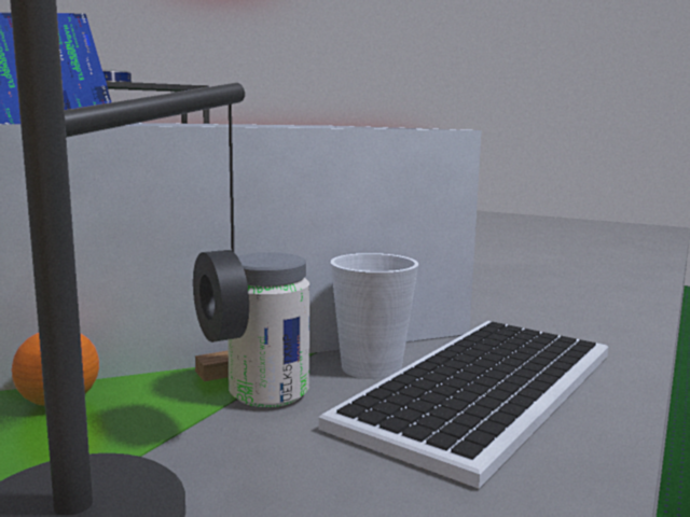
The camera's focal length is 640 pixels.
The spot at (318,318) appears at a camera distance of 63.7 cm.
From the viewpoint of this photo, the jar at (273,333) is 50.0 cm away.
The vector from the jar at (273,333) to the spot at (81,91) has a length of 47.0 cm.
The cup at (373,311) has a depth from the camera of 56.2 cm.
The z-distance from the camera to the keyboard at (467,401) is 50.1 cm.
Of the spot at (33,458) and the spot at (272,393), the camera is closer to the spot at (33,458).
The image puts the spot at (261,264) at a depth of 50.3 cm.
